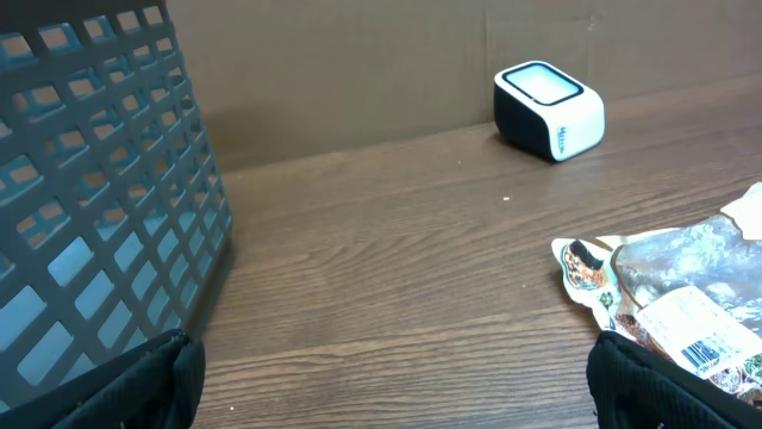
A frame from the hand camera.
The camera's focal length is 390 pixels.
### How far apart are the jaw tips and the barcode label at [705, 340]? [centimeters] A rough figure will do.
22 cm

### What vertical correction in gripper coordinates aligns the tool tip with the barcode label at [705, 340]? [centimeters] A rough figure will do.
9 cm down

